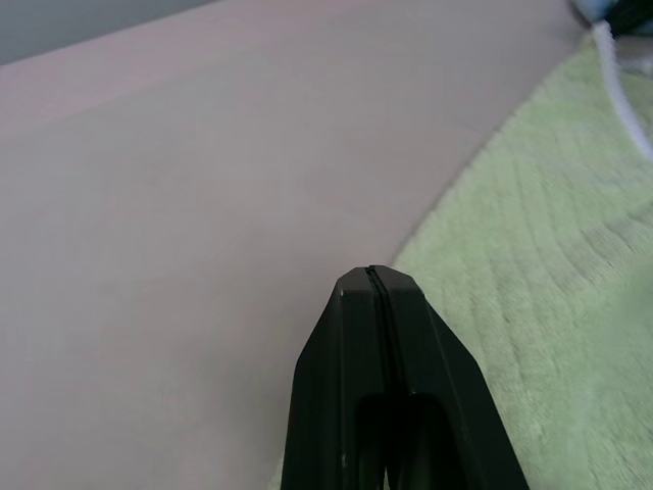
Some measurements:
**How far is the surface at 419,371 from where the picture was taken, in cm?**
6 cm

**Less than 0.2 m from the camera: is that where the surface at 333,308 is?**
yes

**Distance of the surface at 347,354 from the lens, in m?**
0.06 m

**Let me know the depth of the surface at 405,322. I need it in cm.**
7 cm

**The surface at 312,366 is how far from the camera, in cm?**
6 cm

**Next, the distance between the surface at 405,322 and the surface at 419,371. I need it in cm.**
1 cm

